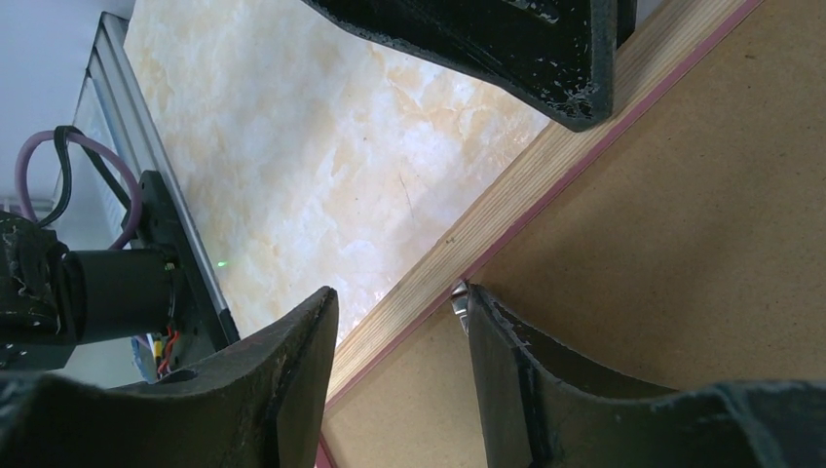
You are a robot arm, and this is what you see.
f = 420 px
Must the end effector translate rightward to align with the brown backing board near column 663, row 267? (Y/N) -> Y
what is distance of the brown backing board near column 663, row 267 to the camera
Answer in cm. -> The z-distance from the camera to the brown backing board near column 663, row 267 is 11.7 centimetres.
